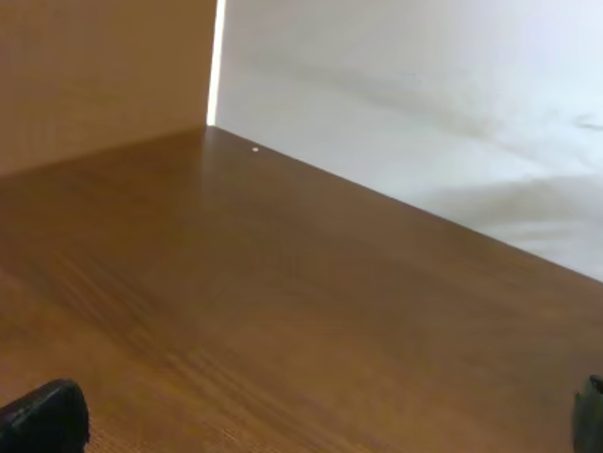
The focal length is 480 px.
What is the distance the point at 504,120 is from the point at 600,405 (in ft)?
1.775

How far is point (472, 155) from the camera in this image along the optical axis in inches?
23.44

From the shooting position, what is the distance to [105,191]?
1.786 ft

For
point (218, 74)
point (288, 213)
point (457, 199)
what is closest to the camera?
point (288, 213)

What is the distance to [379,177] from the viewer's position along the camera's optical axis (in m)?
0.672

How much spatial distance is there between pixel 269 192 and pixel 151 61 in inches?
9.10

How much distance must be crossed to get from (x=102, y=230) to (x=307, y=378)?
253 mm

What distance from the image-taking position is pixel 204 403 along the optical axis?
314 mm

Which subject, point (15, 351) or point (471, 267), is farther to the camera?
point (471, 267)

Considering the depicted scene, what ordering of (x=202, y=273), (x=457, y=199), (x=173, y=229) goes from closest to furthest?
1. (x=202, y=273)
2. (x=173, y=229)
3. (x=457, y=199)

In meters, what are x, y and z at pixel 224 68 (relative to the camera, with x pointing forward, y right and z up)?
(0.750, -0.116, 0.241)

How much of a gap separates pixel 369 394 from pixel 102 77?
479 mm

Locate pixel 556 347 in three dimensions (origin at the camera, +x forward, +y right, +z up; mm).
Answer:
(425, 238, -113)

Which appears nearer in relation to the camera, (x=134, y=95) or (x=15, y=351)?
(x=15, y=351)

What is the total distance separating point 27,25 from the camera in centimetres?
49.5

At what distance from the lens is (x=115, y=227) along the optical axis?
1.579ft

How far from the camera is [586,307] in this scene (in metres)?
0.494

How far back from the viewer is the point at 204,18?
0.690 metres

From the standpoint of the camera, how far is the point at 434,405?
0.341 meters

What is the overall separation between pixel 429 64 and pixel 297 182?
22.9cm

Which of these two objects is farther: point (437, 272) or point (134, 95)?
point (134, 95)

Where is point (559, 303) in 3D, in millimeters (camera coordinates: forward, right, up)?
(495, 280, -83)

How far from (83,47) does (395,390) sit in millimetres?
490
